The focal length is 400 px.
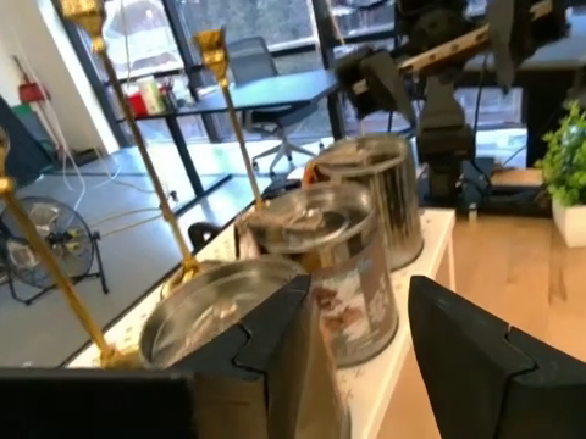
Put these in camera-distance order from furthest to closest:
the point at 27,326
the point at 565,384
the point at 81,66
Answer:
the point at 81,66 > the point at 27,326 > the point at 565,384

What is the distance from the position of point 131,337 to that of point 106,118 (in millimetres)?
5308

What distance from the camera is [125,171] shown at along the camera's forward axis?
452.7cm

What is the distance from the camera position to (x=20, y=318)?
2398mm

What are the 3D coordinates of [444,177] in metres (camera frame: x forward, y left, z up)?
(0.625, -0.247, 0.068)

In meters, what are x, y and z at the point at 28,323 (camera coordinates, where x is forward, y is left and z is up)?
(2.338, 1.496, -0.594)

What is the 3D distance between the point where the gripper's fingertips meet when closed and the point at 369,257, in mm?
112

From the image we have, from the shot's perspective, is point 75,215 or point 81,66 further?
point 81,66

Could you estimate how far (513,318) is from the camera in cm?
42.7

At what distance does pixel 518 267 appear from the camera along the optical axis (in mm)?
495

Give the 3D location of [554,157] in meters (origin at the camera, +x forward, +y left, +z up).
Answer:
(0.481, -0.336, 0.079)

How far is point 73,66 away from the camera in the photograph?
15.435 feet

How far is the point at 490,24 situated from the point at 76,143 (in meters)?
5.507

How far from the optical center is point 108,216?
349.2cm

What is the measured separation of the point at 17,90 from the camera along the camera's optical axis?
4658 mm

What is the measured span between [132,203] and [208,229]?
3188 millimetres

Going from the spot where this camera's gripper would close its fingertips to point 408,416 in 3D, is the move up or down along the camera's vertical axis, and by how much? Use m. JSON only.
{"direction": "down", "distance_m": 0.166}

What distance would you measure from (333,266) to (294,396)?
129mm

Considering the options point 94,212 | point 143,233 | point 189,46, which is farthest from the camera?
point 189,46

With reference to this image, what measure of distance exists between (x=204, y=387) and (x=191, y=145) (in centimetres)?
489.8

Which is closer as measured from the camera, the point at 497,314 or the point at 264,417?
the point at 264,417

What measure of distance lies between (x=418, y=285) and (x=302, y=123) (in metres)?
3.613

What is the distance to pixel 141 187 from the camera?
156.69 inches

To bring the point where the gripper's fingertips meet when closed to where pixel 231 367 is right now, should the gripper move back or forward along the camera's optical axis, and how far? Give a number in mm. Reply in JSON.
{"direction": "back", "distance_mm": 49}

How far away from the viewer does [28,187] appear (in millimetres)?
4324

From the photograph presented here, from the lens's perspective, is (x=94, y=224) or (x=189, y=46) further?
(x=189, y=46)

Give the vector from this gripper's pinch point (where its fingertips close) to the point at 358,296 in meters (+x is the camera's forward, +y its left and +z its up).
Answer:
(0.110, -0.018, -0.023)
